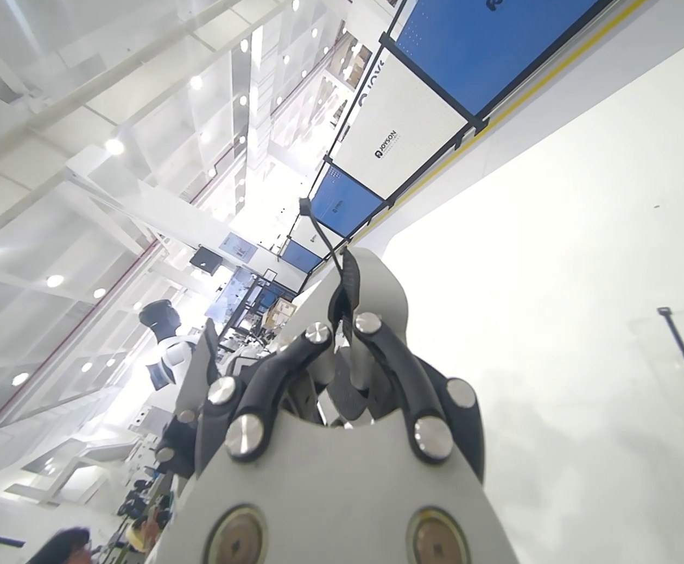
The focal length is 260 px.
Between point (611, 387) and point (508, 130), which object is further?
point (508, 130)

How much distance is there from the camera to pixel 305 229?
13.872 feet

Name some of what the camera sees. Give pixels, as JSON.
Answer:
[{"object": "thin black plastic zip tie", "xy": [322, 234]}]

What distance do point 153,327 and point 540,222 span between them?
196.6cm

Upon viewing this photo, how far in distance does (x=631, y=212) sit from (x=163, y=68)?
200.57 inches

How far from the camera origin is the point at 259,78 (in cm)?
450.6

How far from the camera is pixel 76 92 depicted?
9.281ft

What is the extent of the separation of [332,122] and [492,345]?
258.16 inches

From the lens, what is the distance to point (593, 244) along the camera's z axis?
0.24 meters

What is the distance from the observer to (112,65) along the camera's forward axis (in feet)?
10.10

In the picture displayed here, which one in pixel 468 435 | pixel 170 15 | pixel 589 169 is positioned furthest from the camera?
pixel 170 15

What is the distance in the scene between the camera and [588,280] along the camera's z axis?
0.23m

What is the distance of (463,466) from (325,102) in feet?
23.16

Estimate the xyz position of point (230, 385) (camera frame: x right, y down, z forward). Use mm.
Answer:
(-34, 32, 78)

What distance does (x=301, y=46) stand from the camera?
197.17 inches

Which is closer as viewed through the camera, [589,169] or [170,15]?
[589,169]

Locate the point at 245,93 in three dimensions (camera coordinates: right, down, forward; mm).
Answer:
(-1906, -3800, 4770)

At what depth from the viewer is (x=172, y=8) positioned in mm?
3220
